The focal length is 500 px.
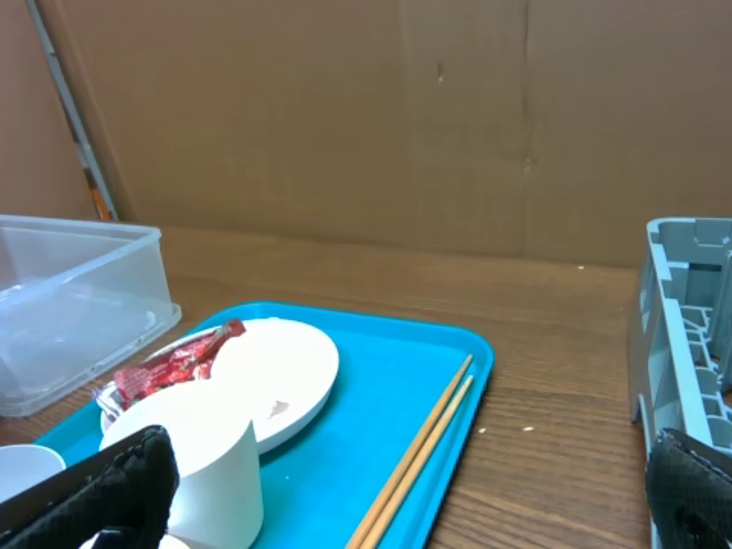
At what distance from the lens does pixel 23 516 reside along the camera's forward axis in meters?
0.065

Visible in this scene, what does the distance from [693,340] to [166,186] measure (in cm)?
81.6

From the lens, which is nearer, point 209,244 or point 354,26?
point 354,26

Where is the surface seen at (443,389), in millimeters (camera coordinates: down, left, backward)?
(94, -64, -400)

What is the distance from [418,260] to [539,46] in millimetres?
291

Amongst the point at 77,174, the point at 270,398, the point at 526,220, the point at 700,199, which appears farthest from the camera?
the point at 77,174

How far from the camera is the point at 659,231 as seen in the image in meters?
0.410

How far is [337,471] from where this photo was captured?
33.7cm

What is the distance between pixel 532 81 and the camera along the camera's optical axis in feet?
1.734

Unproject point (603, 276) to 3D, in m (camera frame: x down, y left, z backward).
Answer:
(0.003, -0.276, -0.553)

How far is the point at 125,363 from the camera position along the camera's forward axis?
1.658 ft

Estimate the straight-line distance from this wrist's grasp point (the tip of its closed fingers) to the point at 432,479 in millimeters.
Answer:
246

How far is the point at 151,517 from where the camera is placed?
9.1 centimetres

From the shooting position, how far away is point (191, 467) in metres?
0.242

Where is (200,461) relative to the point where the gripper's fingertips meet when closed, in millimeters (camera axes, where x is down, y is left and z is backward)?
(56, 87, -151)

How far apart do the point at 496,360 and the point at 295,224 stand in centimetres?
44.1

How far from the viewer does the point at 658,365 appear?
0.991 feet

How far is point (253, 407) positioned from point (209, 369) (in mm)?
68

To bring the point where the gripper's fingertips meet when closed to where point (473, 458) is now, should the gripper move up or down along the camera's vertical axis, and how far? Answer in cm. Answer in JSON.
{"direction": "down", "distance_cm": 9.2}

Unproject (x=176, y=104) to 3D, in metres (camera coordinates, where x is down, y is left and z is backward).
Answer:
(-0.265, 0.293, -0.794)

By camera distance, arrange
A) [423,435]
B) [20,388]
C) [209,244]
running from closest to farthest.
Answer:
[423,435] → [20,388] → [209,244]

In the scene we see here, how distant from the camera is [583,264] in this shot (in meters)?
0.585

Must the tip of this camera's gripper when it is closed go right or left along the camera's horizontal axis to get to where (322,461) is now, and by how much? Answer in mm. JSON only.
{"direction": "left", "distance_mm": 37}

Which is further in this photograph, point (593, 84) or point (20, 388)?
point (593, 84)

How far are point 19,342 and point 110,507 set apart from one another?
0.430 metres

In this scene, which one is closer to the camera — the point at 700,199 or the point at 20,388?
the point at 20,388

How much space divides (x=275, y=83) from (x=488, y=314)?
0.435 metres
